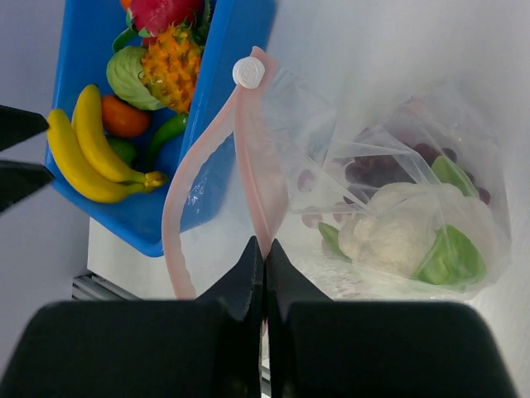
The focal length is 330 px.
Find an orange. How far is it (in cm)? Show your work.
Position in the image: (124, 120)
Opposite edges: (114, 135), (129, 104)
Size in the image = √((129 - 114)² + (135 - 104)²) = 34 px
True size ≈ 5.4 cm
Depth = focal length × true size / size in the image = 330 × 5.4 / 34 = 52.4 cm
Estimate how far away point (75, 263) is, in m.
0.74
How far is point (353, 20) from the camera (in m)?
0.38
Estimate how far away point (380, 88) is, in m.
0.37
